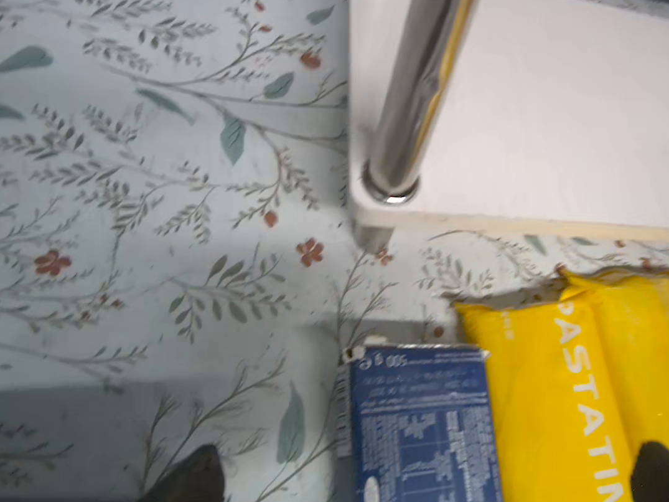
Need depth of the surface at (594, 62) from the camera.
A: 10.5 inches
B: 22.7 inches
A
How far away from the viewer does the surface at (73, 235) sit?
A: 10.2 inches
B: 6.0 inches
A
From the camera, how far is the surface at (41, 294)?
A: 9.7 inches
B: 4.8 inches
A
Is the surface at (381, 289) nearer to the point the photo was taken from than the surface at (506, 443)?
A: Yes
B: No
B
